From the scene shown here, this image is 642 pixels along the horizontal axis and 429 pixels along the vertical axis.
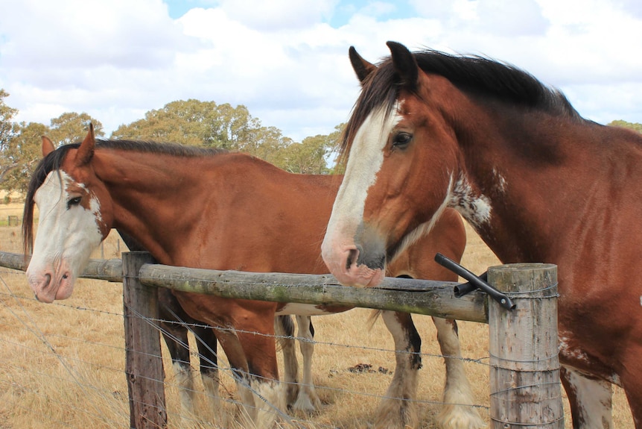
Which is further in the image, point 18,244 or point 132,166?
point 18,244

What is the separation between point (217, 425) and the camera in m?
3.68

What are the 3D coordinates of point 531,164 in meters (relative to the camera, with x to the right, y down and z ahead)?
(0.94, -0.22, 2.28)

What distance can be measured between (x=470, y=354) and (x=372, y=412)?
1801 millimetres

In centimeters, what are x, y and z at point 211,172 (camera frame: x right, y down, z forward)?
(-90, -34, 419)

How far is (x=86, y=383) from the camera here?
15.2 ft

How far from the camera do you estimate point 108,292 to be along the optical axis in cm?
1000

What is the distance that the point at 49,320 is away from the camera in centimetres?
779

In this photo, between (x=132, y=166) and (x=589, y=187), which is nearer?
(x=589, y=187)

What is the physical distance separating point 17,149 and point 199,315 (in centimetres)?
3305

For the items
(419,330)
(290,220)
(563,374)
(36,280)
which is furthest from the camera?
(419,330)

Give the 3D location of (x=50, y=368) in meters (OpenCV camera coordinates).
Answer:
(-2.85, 1.62, 5.38)

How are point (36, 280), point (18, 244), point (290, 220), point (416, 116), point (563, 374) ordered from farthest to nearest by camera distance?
1. point (18, 244)
2. point (290, 220)
3. point (36, 280)
4. point (563, 374)
5. point (416, 116)

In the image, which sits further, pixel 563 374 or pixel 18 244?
pixel 18 244

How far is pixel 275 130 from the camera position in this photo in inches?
1953

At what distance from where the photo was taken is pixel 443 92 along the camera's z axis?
2.26 m

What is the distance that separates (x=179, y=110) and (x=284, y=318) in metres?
42.1

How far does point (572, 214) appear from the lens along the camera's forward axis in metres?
2.20

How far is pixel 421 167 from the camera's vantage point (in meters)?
2.13

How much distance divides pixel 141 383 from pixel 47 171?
165 cm

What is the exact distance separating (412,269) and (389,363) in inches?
67.3

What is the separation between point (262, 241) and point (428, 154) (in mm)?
2233

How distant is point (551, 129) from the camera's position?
231 cm
